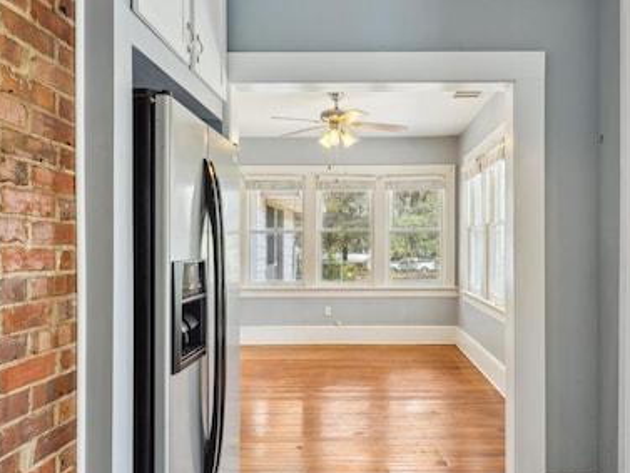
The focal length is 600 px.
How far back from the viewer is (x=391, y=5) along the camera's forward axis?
297 cm

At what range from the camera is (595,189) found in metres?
2.86

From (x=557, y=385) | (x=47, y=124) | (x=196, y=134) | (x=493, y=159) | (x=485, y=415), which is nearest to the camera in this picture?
(x=47, y=124)

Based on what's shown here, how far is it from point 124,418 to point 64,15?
3.82 ft

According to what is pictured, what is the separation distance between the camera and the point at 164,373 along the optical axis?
1887 millimetres

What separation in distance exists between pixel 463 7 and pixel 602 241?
1.32 m

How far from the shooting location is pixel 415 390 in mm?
4933

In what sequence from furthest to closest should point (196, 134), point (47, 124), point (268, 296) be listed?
point (268, 296), point (196, 134), point (47, 124)

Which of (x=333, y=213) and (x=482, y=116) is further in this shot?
(x=333, y=213)

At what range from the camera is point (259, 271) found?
7.29 m

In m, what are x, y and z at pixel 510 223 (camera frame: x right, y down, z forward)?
(0.99, -0.07, 2.98)

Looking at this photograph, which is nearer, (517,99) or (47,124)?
(47,124)

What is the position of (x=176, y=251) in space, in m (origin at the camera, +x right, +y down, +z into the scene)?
(-0.45, 0.05, 1.96)

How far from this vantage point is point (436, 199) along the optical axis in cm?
716

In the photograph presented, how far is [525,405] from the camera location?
2860mm

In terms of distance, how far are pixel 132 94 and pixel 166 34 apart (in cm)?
36

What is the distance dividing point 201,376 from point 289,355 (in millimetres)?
4330

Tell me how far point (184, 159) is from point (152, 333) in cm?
58

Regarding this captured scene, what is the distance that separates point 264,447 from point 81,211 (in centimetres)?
235

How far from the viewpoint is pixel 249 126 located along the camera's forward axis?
650cm

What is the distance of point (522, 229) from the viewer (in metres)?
2.89

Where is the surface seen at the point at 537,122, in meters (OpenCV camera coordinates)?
(1.08, -0.55, 2.89)

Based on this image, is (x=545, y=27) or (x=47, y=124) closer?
(x=47, y=124)
